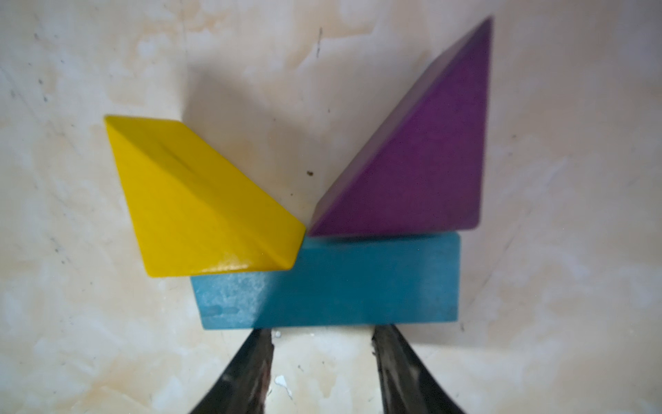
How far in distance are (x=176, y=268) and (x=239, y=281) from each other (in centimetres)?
2.0

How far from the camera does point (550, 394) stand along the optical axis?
9.8cm

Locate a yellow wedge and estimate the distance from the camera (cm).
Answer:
[200, 204], 5.9 cm

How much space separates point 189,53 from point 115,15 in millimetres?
28

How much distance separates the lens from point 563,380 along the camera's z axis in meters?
0.10

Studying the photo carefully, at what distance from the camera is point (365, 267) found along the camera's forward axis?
0.07 metres

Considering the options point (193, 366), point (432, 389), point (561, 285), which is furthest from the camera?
point (193, 366)

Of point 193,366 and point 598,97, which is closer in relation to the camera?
point 598,97

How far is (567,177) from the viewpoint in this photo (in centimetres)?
7.9

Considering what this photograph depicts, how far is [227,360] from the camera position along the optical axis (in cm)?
10.7

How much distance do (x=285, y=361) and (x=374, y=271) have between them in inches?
2.56

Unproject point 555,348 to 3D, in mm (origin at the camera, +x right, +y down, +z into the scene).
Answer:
(93, 55, 93)

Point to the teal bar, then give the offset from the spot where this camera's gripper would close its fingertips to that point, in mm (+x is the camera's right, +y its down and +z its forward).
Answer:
(344,286), offset (6, -25, -20)

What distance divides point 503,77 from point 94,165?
0.493ft

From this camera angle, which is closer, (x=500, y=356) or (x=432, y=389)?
(x=432, y=389)

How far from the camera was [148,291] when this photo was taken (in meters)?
0.10

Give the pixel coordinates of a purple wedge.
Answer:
(412, 179)

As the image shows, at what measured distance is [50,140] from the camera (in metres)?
0.09

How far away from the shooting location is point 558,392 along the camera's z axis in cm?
9.7

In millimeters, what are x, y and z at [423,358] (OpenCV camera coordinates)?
(42, 63, 98)
